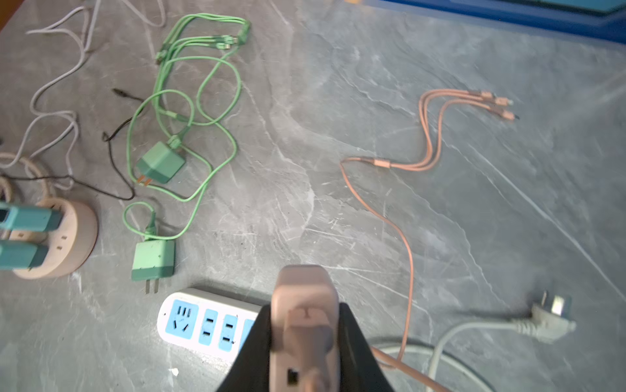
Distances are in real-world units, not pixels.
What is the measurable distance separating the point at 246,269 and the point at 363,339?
0.805ft

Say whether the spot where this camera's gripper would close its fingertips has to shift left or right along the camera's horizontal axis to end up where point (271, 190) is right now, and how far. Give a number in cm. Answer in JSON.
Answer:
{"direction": "left", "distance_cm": 5.0}

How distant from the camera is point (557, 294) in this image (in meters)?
0.252

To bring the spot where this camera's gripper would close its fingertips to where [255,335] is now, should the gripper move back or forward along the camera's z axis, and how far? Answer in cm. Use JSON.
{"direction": "back", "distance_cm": 2.0}

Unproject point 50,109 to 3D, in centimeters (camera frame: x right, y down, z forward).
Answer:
(-45.5, -13.5, 38.9)

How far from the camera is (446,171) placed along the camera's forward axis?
0.299 meters

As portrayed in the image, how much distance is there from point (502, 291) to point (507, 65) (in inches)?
11.98

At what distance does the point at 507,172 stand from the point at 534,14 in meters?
0.266

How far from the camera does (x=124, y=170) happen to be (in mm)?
345

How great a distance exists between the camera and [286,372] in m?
0.062

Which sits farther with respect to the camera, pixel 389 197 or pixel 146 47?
pixel 146 47

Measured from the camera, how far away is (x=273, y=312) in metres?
0.082

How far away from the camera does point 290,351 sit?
0.218 ft

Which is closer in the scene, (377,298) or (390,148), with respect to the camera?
(377,298)

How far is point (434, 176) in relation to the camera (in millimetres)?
299

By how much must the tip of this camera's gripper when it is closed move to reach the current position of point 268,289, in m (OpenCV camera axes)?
(-0.049, 0.067, 0.187)

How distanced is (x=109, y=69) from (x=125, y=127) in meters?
0.127

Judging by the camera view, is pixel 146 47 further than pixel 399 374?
Yes

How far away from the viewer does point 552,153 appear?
0.292 meters

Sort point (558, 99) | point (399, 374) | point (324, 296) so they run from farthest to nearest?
point (558, 99) > point (399, 374) > point (324, 296)

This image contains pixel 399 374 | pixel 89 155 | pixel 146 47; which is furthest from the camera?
pixel 146 47

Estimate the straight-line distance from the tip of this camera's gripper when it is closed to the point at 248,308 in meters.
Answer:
0.194

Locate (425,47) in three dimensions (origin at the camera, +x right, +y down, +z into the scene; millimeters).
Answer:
(191, -215, 351)

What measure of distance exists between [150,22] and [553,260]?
2.363 feet

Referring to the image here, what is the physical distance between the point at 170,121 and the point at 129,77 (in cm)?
12.6

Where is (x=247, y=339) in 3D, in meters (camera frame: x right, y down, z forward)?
(-0.019, 0.046, 0.073)

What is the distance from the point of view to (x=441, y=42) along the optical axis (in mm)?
351
